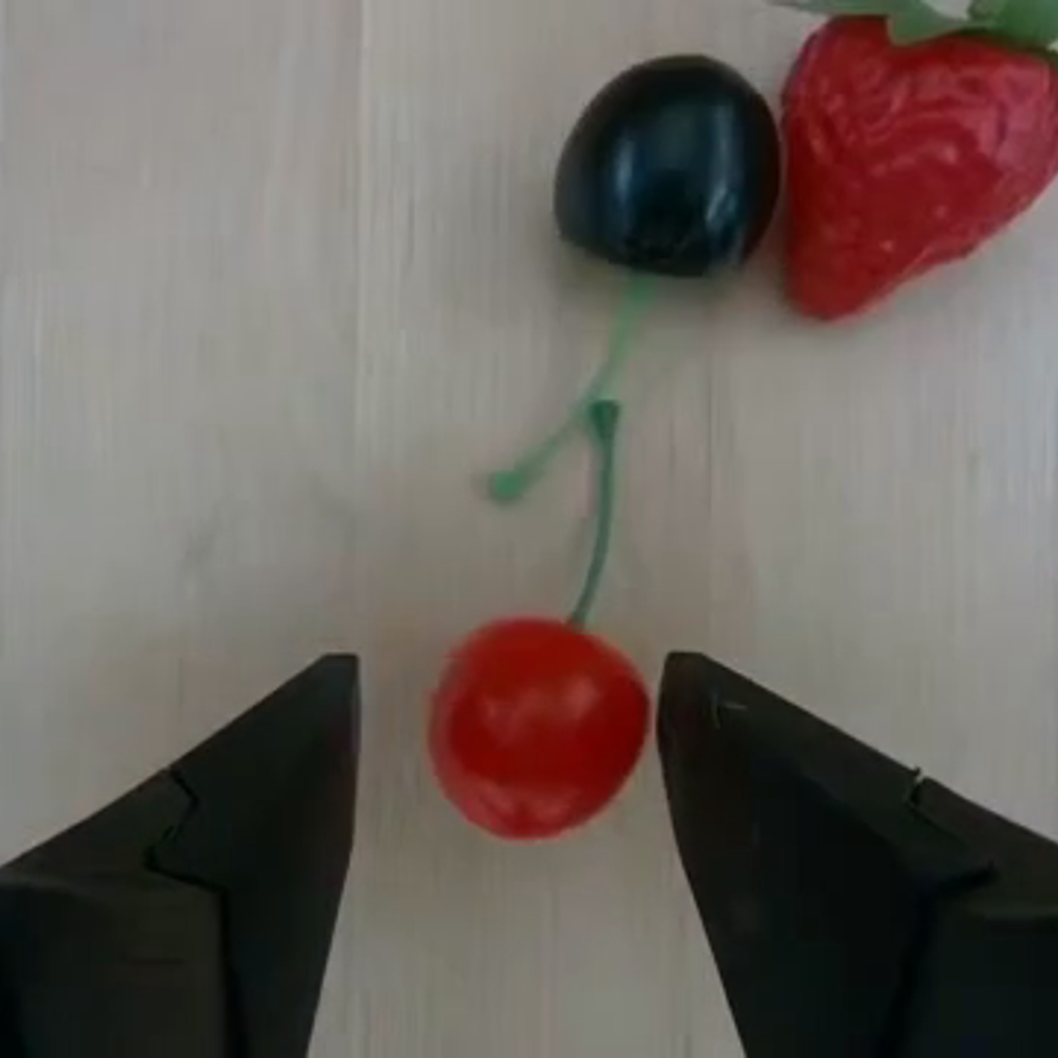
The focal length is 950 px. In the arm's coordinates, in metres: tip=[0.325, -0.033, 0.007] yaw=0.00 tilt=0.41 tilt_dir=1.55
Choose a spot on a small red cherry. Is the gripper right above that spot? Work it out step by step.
Small red cherry: at (542, 730)
Where the gripper would land: (516, 706)
Offset right in the picture: about 0.002 m
Offset up in the picture: about -0.002 m
Picture right, in the arm's axes = (cos(yaw), sin(yaw)) = (cos(0.00), sin(0.00)) = (1.000, 0.000)
Picture up, in the arm's axes = (-sin(yaw), cos(yaw)) = (0.000, 1.000)
Move = offset right * picture right + offset up * picture up = 0.002 * (1.000, 0.000) + (-0.002) * (0.000, 1.000) = (0.002, -0.002) m
New position = tip + move = (0.325, -0.033) + (0.002, -0.002) = (0.327, -0.035) m
Distance to move = sqrt(0.002^2 + (-0.002)^2) = 0.003 m
Lined up (within 0.02 m)? 0.003 < 0.02, so yes
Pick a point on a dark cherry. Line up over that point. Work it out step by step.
Dark cherry: at (662, 168)
Where the gripper would land: (516, 706)
Offset right in the picture: about 0.017 m
Offset up in the picture: about 0.061 m
Picture right, in the arm's axes = (cos(yaw), sin(yaw)) = (cos(0.00), sin(0.00)) = (1.000, 0.000)
Picture up, in the arm's axes = (-sin(yaw), cos(yaw)) = (0.000, 1.000)
Move = offset right * picture right + offset up * picture up = 0.017 * (1.000, 0.000) + 0.061 * (0.000, 1.000) = (0.017, 0.061) m
New position = tip + move = (0.325, -0.033) + (0.017, 0.061) = (0.342, 0.028) m
Distance to move = sqrt(0.017^2 + 0.061^2) = 0.063 m
Lined up to begin with (within 0.02 m)? 0.063 >= 0.02, so no
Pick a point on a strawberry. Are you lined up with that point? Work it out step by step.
Strawberry: at (918, 148)
Where the gripper would land: (516, 706)
Offset right in the picture: about 0.043 m
Offset up in the picture: about 0.060 m
Picture right, in the arm's axes = (cos(yaw), sin(yaw)) = (cos(0.00), sin(0.00)) = (1.000, 0.000)
Picture up, in the arm's axes = (-sin(yaw), cos(yaw)) = (0.000, 1.000)
Move = offset right * picture right + offset up * picture up = 0.043 * (1.000, 0.000) + 0.060 * (0.000, 1.000) = (0.043, 0.060) m
New position = tip + move = (0.325, -0.033) + (0.043, 0.060) = (0.368, 0.027) m
Distance to move = sqrt(0.043^2 + 0.060^2) = 0.074 m
Lined up (within 0.02 m)? 0.074 >= 0.02, so no
